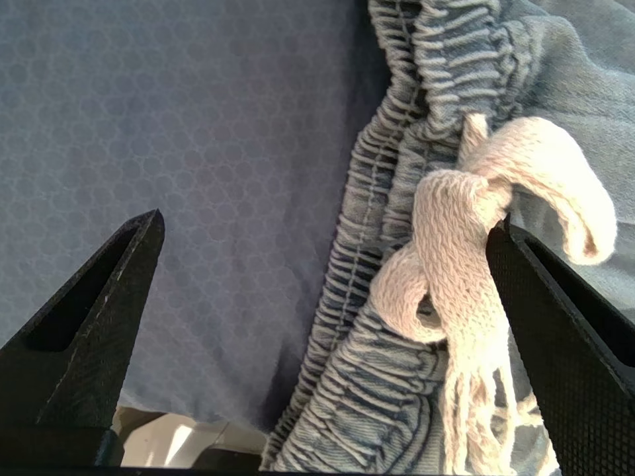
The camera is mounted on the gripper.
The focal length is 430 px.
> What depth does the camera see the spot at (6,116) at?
0.146m
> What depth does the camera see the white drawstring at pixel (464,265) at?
0.125m
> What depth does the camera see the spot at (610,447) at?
0.071m
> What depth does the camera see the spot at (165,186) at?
0.165m
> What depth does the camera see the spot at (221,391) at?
0.203m
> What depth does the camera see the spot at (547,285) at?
0.089m
